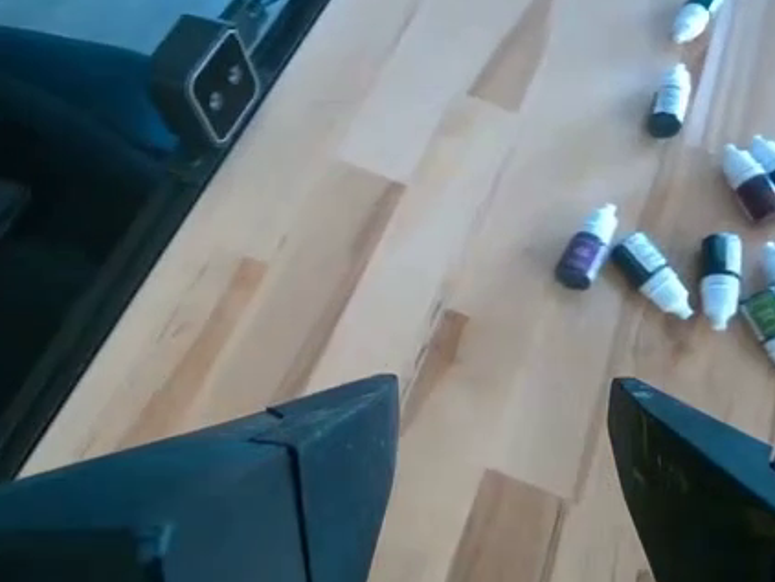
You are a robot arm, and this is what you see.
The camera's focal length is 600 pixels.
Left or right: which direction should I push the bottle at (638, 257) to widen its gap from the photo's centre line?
right
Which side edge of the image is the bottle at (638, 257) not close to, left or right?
left
